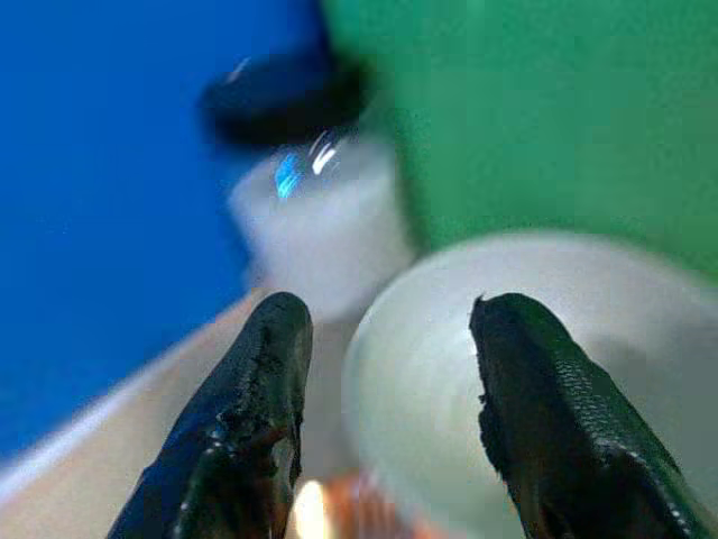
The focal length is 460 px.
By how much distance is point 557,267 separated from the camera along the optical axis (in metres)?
0.226

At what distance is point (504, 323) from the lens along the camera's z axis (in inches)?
3.34

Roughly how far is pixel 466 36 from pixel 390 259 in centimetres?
13.4

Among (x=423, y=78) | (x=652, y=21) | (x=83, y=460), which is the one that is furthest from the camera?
(x=83, y=460)

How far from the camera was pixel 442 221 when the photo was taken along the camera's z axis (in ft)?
0.958

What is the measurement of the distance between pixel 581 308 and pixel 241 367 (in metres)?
0.196

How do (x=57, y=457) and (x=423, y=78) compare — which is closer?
(x=423, y=78)

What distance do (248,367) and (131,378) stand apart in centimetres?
29.7

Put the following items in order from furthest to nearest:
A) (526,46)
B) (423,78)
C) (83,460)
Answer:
(83,460) → (423,78) → (526,46)

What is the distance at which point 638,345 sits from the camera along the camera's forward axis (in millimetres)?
202

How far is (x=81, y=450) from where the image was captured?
0.285 metres

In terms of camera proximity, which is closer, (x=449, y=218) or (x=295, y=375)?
(x=295, y=375)

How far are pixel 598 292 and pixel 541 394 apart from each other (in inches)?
6.71

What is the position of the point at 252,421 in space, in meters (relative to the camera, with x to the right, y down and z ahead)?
(-0.015, 0.022, 0.064)

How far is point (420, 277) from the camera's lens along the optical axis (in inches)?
9.28

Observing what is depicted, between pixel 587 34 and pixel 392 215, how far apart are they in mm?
138

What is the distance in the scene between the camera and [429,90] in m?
0.237

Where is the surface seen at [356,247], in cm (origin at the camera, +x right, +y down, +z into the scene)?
(-0.2, -1.0, 26.9)

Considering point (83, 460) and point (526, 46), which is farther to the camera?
point (83, 460)

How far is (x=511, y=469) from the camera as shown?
7.6cm

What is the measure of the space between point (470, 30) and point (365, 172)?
0.090 metres

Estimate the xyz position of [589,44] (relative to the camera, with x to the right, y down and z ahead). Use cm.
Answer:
(8.8, -8.4, 17.3)

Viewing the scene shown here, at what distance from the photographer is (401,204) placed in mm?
288
